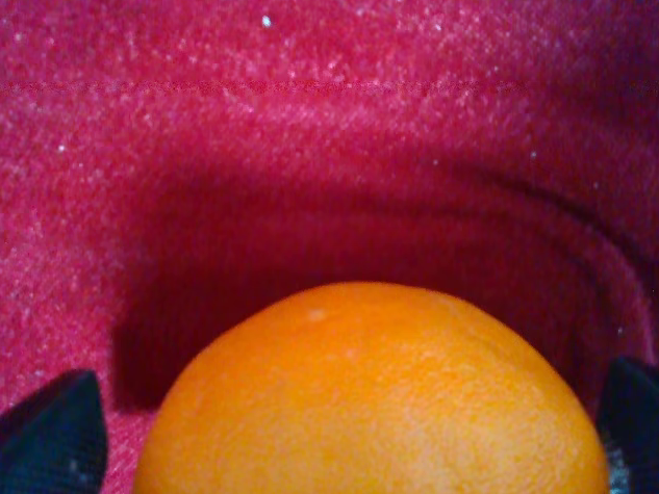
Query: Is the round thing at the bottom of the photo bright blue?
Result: No, the round thing at the bottom is orange.
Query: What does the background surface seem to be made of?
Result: It seems to be made of a soft, fuzzy fabric.
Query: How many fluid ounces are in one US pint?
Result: 16 US fluid ounces.
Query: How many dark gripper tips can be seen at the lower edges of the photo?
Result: Two gripper tips.
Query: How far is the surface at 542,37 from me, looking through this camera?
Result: About 4.2 in.
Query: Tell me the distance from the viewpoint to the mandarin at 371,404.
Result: About 3.3 in.
